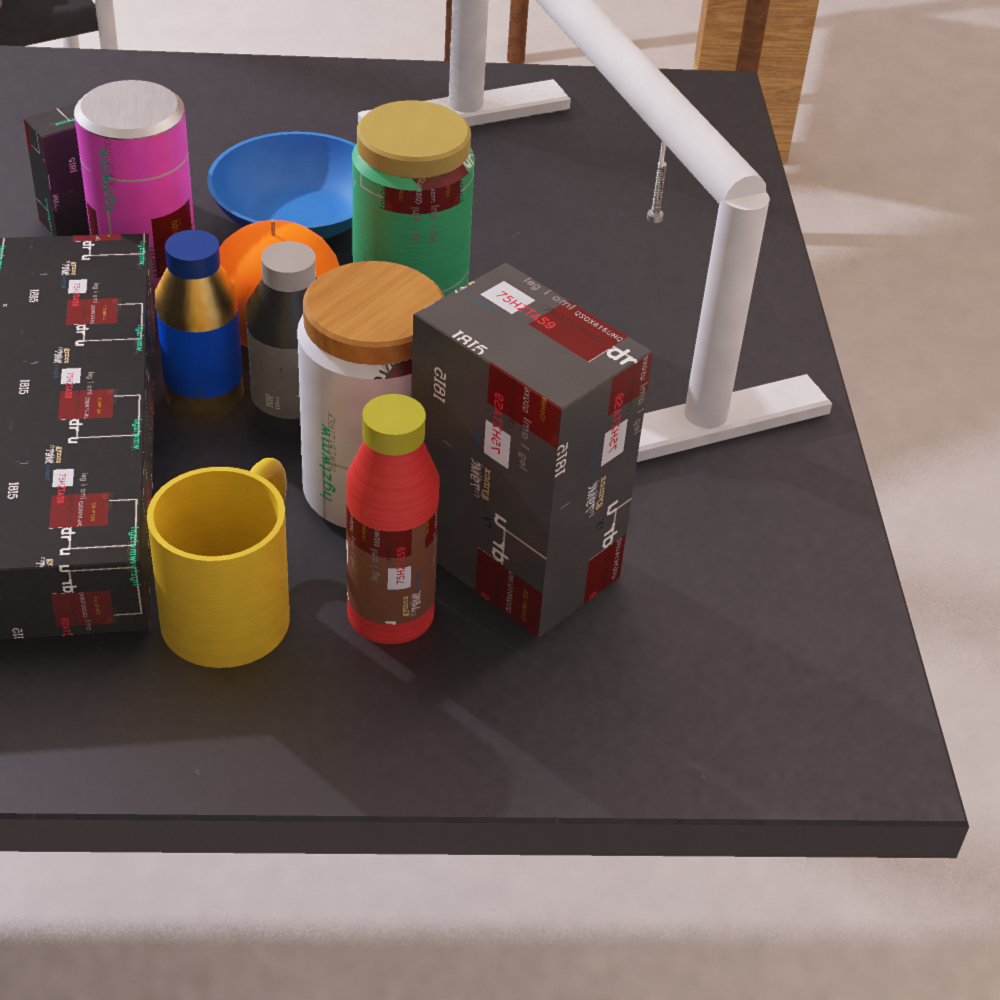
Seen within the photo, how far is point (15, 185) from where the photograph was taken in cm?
117.2

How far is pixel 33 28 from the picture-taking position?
1.937 m

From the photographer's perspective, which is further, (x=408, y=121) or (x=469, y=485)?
(x=408, y=121)

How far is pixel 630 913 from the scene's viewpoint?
1507 millimetres

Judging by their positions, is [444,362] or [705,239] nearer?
[444,362]

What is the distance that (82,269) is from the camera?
1.019 metres

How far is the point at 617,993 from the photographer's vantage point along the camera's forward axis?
4.749 ft

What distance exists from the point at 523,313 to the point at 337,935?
31.94 inches

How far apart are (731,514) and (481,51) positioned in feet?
1.463

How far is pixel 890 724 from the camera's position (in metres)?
0.859

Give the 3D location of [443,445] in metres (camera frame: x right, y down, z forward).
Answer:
(-0.029, -0.028, 0.865)

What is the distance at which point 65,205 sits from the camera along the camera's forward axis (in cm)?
111.4

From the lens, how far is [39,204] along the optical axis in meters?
1.129

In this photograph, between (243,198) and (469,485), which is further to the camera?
(243,198)

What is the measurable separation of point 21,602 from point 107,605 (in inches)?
1.67

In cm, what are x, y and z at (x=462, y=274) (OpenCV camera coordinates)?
(-2.4, -14.3, 107.2)

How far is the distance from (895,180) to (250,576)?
5.959ft
